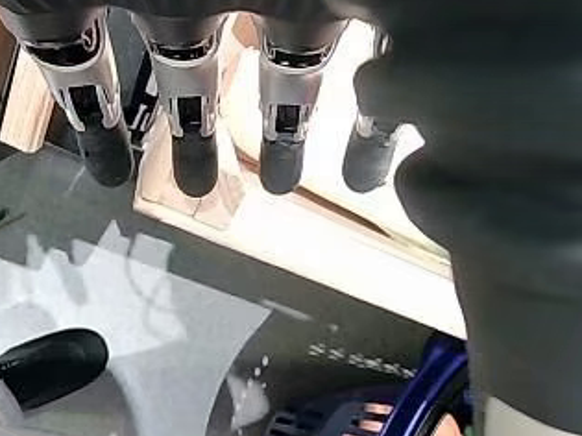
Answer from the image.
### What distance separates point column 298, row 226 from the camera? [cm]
It's about 25.4cm away.

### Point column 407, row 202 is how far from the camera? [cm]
It's about 6.8cm away.

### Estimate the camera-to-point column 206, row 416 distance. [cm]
Close to 65.7cm.

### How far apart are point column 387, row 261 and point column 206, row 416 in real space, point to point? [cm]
Somewhere around 46.5cm.

